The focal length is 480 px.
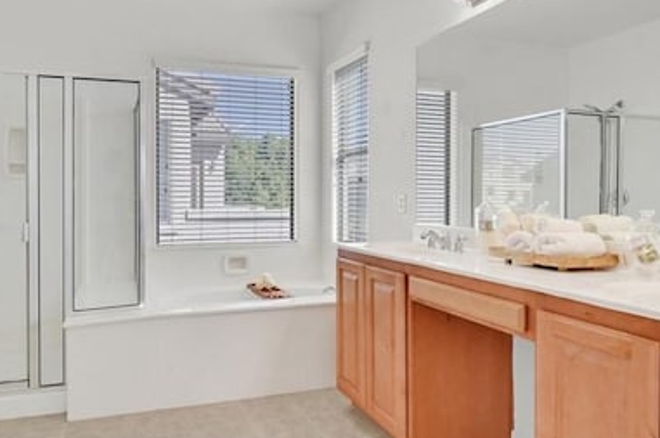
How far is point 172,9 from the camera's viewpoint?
3.46 meters

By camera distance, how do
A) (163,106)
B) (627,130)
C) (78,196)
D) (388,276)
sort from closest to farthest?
(627,130), (388,276), (78,196), (163,106)

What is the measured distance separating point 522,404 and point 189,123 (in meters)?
2.78

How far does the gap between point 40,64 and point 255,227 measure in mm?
2030

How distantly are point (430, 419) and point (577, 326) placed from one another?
976mm

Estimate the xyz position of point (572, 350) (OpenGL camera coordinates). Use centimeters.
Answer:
(64, -35, -145)

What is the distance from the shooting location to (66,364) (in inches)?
93.9

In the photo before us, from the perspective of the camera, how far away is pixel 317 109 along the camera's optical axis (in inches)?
158

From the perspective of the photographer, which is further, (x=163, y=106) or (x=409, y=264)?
(x=163, y=106)

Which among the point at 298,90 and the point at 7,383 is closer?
the point at 7,383

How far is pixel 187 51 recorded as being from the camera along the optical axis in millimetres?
3552

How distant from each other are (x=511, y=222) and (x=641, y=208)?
1.46 feet

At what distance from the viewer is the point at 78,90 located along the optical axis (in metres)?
2.71

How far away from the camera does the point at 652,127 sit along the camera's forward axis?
1.78 metres

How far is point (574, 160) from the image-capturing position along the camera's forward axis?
6.68ft

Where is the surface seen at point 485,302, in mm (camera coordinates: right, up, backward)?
(509, -277, -1746)

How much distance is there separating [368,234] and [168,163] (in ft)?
5.22

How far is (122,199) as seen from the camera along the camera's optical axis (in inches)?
114

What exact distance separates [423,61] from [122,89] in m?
1.84

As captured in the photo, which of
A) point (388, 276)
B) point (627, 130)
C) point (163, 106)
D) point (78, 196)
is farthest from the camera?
point (163, 106)

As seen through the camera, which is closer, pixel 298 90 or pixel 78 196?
pixel 78 196

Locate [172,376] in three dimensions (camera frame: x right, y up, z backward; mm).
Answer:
(-896, -884, -2617)

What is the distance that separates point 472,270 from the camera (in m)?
1.82
